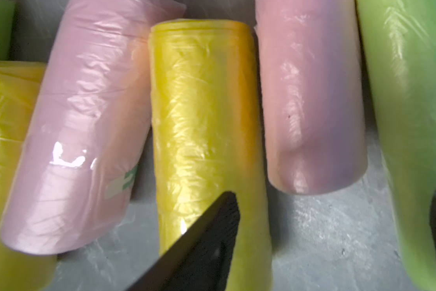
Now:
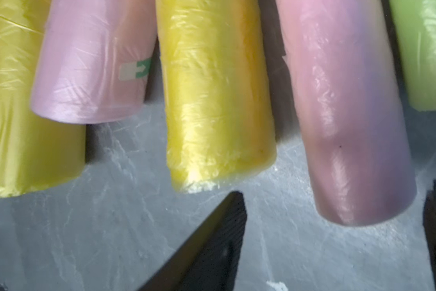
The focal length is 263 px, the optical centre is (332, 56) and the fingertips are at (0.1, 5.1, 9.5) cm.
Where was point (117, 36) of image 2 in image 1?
[105, 158]
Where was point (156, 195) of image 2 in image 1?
out of view
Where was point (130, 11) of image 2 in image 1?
[121, 129]
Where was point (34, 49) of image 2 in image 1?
[6, 162]
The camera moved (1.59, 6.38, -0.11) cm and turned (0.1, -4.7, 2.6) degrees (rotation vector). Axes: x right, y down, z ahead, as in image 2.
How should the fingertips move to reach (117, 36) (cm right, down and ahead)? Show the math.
In image 1: (105, 158)
Lens distortion: small
With the camera's turn undone = (105, 158) rotated by (-0.1, 4.7, -2.6) degrees = (145, 161)
Disparity in y = 161 - 36 = 125 px
Pixels from centre = 161 - 56 = 105 px
Depth = (focal length · move down - pixels from centre · move ahead) / disparity = (263 · 6.38 - 105 · (-0.11)) / 125 = (1677.94 - (-11.55)) / 125 = 1689.49 / 125 = 13.5 cm
Right of the camera = (x - centre x) · depth / focal length = (117 - 332) · 13.5 / 263 = -11.0 cm
Down from the camera = (y - centre y) · depth / focal length = (36 - 56) · 13.5 / 263 = -1.0 cm
Offset = (right, down, depth) - fingertips = (-11.0, -1.0, 13.5) - (0.1, 5.1, 9.5) = (-11.1, -6.1, 4.0) cm
Would closing now pinch that exact spot? no
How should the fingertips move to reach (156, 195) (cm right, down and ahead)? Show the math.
In image 1: out of view, so can't triangulate
Depth by eye ≈ 17.7 cm
Right of the camera ≈ -11.8 cm
Down from the camera ≈ 8.7 cm
Offset = (right, down, depth) - fingertips = (-11.8, 8.7, 17.7) - (0.1, 5.1, 9.5) = (-11.9, 3.6, 8.2) cm
Would closing now pinch that exact spot? no
